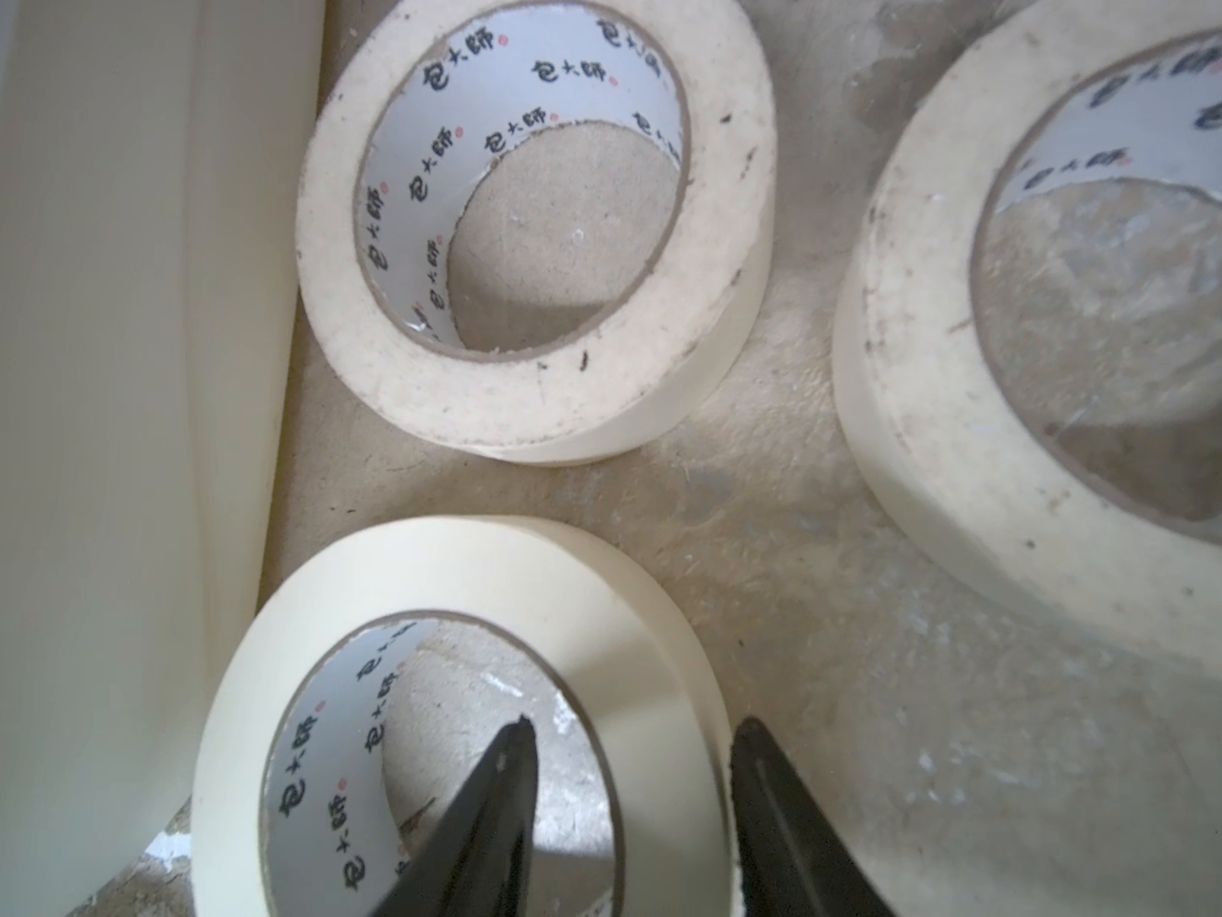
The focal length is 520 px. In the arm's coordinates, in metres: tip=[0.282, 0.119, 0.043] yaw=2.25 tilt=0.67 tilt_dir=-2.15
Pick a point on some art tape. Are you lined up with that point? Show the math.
Art tape: pixel (534, 398)
Where the gripper would land if lowered vertically: (630, 751)
Offset right in the picture ≈ -0.021 m
Offset up in the picture ≈ 0.063 m
Picture right, in the arm's axes = (cos(yaw), sin(yaw)) = (cos(2.25), sin(2.25)) = (-0.628, 0.778)
Picture up, in the arm's axes = (-sin(yaw), cos(yaw)) = (-0.778, -0.628)
Move = offset right × picture right + offset up × picture up = -0.021 × (-0.628, 0.778) + 0.063 × (-0.778, -0.628) = (-0.036, -0.056) m
Target = tip + move = (0.282, 0.119) + (-0.036, -0.056) = (0.246, 0.063) m
Length of the move = √((-0.036)² + (-0.056)²) = 0.067 m
Lined up (within 0.02 m)? 0.067 ≥ 0.02, so no
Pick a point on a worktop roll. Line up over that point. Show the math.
Worktop roll: pixel (454, 568)
Where the gripper would land if lowered vertically: (630, 751)
Offset right in the picture ≈ -0.037 m
Offset up in the picture ≈ 0.030 m
Picture right, in the arm's axes = (cos(yaw), sin(yaw)) = (cos(2.25), sin(2.25)) = (-0.628, 0.778)
Picture up, in the arm's axes = (-sin(yaw), cos(yaw)) = (-0.778, -0.628)
Move = offset right × picture right + offset up × picture up = -0.037 × (-0.628, 0.778) + 0.030 × (-0.778, -0.628) = (0.000, -0.048) m
Target = tip + move = (0.282, 0.119) + (0.000, -0.048) = (0.282, 0.071) m
Length of the move = √(0.000² + (-0.048)²) = 0.048 m
Lined up already (within 0.02 m)? 0.048 ≥ 0.02, so no
